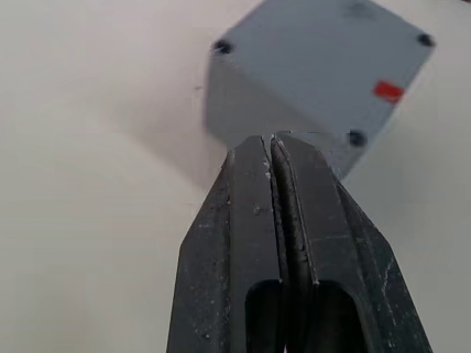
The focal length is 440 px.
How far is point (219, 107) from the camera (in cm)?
19.4
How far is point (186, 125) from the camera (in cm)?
21.7
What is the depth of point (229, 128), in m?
0.199
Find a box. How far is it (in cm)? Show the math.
Position in the image: (315, 66)
Opposite edges: (231, 27), (382, 126)
Span in the image = √((382 - 231)² + (126 - 27)²) = 181 px
Physical span ≈ 7.2 cm
Distance = focal length · physical span / span in the image = 440 · 7.2 / 181 = 17.5 cm
